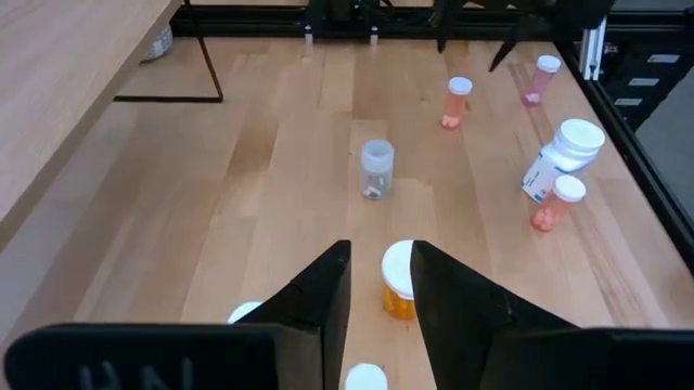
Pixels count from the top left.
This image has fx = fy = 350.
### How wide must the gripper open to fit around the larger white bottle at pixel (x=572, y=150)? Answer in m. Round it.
~0.04 metres

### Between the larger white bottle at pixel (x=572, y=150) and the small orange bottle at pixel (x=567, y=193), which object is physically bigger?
the larger white bottle

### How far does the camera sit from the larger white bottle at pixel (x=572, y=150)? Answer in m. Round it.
~0.32 metres

